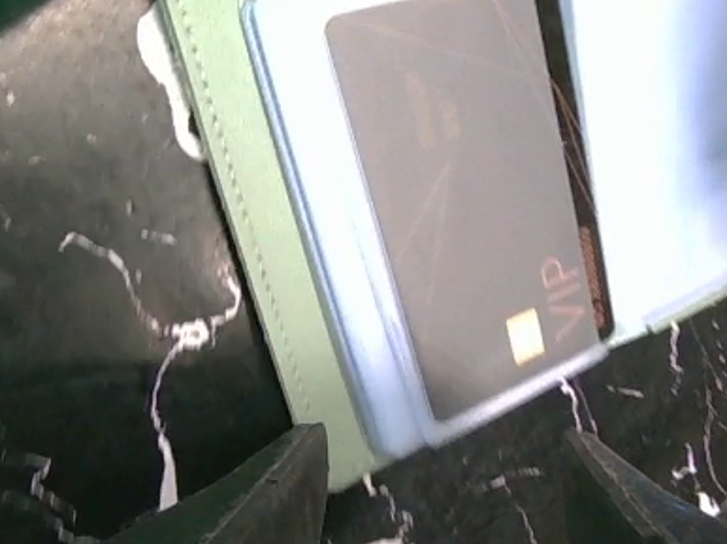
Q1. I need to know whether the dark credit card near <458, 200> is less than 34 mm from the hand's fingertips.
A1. no

